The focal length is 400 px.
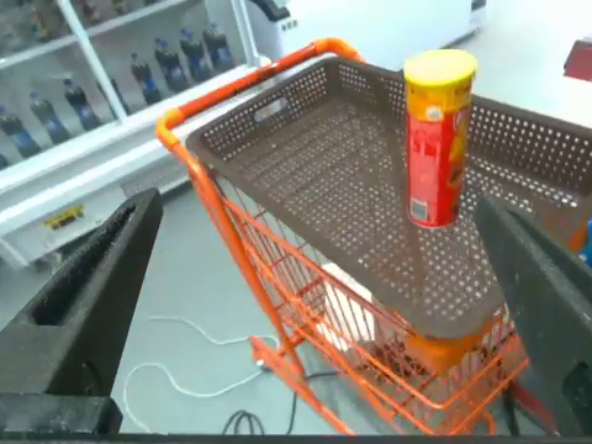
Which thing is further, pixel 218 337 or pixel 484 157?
pixel 218 337

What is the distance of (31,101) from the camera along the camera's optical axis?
5.116ft

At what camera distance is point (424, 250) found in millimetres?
525

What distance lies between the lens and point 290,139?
0.753 meters

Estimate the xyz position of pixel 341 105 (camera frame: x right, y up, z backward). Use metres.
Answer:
(0.086, 0.224, -0.782)

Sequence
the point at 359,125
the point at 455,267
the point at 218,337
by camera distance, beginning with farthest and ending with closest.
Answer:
1. the point at 218,337
2. the point at 359,125
3. the point at 455,267

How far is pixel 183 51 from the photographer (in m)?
1.743

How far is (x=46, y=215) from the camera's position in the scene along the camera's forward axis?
1.666 m

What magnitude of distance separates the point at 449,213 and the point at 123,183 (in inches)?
62.71

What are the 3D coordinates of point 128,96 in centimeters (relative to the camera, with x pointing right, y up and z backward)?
(-71.8, 53.9, -172.5)

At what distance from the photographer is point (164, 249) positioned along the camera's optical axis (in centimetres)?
175.3

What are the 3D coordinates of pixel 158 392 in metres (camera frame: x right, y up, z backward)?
(-0.454, -0.564, -1.318)

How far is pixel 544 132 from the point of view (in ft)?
1.768

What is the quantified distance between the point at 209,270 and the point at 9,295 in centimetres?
90.8

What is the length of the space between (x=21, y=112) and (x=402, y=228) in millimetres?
1649

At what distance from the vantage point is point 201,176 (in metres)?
0.649

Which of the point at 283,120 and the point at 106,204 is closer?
the point at 283,120

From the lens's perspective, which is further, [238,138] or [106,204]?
[106,204]

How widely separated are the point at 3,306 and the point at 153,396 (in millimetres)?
886

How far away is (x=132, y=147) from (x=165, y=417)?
3.560 feet

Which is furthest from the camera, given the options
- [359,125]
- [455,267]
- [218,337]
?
[218,337]

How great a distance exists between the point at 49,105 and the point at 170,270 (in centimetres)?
81.8

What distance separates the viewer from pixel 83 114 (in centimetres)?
166.7
